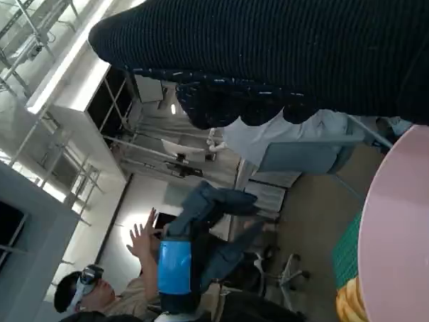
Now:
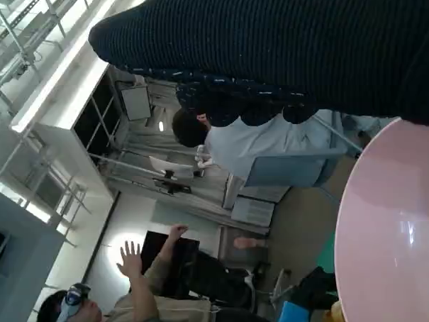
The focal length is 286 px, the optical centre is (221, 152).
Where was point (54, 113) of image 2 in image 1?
[68, 95]
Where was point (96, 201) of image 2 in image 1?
[110, 182]
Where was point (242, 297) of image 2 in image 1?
[251, 280]
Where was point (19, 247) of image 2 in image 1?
[37, 225]
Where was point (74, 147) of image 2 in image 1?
[87, 129]
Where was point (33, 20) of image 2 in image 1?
[46, 0]
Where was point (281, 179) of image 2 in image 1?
[294, 166]
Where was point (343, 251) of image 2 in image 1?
[367, 249]
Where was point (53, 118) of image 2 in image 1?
[67, 100]
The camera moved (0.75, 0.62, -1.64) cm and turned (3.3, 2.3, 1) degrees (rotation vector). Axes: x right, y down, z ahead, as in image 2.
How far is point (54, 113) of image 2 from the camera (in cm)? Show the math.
Match in image 1: (68, 95)
Lens distortion: small
Corrected for the turn = (68, 95) rotated by (-3.3, -2.3, -1) degrees = (54, 114)
Disparity in y = 114 - 113 = 1 px, too small to triangulate
Depth by eye ≈ 284.7 cm
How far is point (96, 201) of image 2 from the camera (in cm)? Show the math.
Match in image 1: (110, 182)
Lens distortion: small
Corrected for the turn = (110, 182) rotated by (-3.3, -2.3, -1) degrees = (96, 202)
Disparity in y = 202 - 201 = 1 px, too small to triangulate
Depth by eye ≈ 418.9 cm
